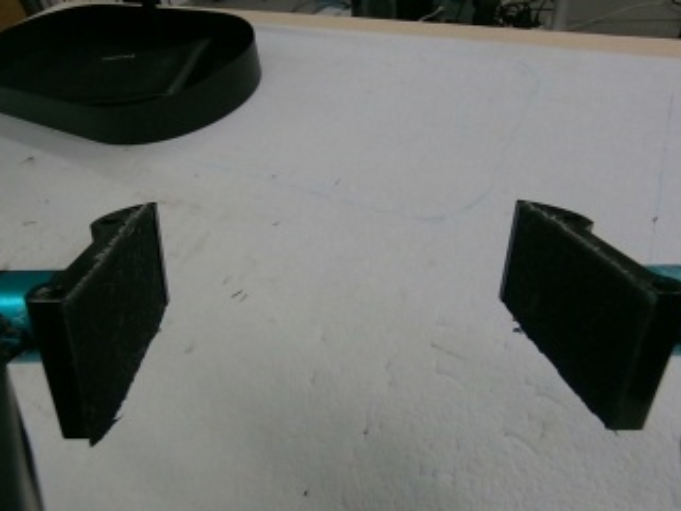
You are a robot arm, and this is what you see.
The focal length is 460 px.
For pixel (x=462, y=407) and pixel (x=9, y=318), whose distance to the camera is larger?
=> Pixel (x=462, y=407).
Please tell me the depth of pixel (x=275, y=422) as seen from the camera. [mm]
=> 163 millimeters.
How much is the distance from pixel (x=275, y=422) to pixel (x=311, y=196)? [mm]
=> 124 millimeters.
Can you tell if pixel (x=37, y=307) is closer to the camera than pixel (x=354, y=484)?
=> Yes.
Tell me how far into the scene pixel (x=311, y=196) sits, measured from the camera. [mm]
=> 247 millimeters.
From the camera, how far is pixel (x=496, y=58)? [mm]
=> 332 millimeters.
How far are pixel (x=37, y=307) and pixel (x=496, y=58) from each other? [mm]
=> 341 millimeters.
